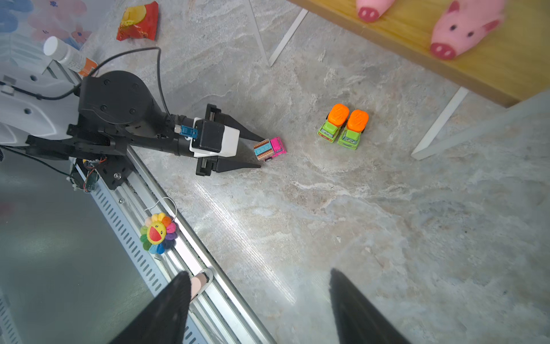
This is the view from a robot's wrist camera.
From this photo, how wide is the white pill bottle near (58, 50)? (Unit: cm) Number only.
4
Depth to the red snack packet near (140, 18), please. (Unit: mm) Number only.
422
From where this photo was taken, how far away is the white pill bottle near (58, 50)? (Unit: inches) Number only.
16
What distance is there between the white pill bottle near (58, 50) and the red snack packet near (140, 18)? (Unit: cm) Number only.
18
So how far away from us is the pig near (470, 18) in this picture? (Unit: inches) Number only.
5
